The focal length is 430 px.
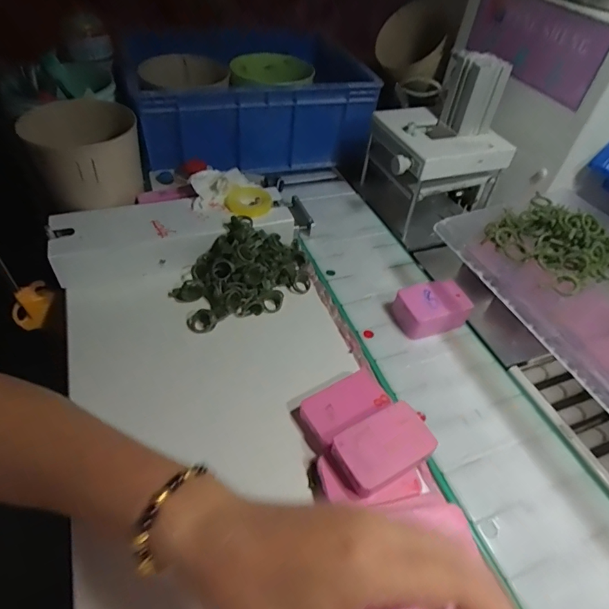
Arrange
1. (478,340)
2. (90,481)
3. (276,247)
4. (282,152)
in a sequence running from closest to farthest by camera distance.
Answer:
(90,481) < (478,340) < (276,247) < (282,152)

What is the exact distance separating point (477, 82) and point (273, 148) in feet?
0.898

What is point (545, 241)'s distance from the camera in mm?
379

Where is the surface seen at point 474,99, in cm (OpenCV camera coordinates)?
(19.3, -23.2, 48.4)

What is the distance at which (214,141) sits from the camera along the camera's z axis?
1.888 feet

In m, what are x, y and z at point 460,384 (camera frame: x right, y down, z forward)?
(0.143, 0.073, 0.392)

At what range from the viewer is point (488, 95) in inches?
19.13

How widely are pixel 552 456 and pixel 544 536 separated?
2.62 inches

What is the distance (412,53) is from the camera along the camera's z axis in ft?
2.343

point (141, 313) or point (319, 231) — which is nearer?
point (141, 313)

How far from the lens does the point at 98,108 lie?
0.445 metres

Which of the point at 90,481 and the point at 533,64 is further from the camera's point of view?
the point at 533,64

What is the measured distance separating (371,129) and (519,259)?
10.85 inches

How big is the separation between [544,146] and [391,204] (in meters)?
0.205

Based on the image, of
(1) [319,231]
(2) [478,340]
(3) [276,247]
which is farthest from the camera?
(1) [319,231]

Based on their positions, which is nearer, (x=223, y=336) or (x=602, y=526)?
(x=602, y=526)

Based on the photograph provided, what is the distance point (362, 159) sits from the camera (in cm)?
59.1

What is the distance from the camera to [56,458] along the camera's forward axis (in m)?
0.264

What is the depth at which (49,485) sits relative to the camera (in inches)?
10.31

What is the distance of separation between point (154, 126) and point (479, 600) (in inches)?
21.69

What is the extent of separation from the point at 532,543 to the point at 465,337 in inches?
7.47

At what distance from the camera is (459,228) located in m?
0.413

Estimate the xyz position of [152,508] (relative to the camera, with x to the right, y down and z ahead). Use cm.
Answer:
(-7.3, 9.8, 20.5)
